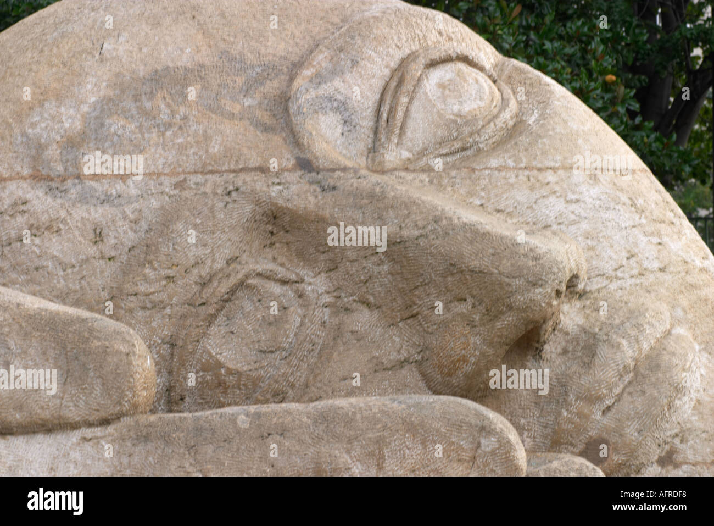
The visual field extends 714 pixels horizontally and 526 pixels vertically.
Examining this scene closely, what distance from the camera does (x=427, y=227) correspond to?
2.78 metres

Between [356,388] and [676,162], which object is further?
[676,162]

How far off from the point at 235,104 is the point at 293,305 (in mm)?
682

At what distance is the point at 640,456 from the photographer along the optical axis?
2910mm

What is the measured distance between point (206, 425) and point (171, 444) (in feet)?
0.35

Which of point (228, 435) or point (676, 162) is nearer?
point (228, 435)

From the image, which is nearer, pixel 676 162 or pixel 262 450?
pixel 262 450

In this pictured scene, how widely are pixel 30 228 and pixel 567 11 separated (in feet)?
17.3

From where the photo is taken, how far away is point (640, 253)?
310 centimetres

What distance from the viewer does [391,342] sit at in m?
2.89

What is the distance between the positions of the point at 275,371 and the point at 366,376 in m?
0.28

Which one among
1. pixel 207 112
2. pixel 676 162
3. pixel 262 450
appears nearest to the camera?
pixel 262 450

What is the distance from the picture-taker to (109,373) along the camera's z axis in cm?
252

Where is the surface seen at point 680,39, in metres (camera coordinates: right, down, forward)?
(2.82, -1.95, 7.99)

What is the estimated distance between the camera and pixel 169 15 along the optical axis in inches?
124

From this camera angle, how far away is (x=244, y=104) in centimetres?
297

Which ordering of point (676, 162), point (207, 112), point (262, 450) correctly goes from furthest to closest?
point (676, 162) → point (207, 112) → point (262, 450)

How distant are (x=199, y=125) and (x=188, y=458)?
1061mm

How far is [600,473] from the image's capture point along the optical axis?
8.80ft

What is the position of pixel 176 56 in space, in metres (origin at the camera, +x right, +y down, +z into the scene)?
(-0.60, -0.68, 3.03)

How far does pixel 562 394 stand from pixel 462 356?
0.36 metres

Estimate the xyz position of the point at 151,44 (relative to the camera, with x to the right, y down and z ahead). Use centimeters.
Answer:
(-69, -73, 306)

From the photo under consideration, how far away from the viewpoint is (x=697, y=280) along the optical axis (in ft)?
10.4
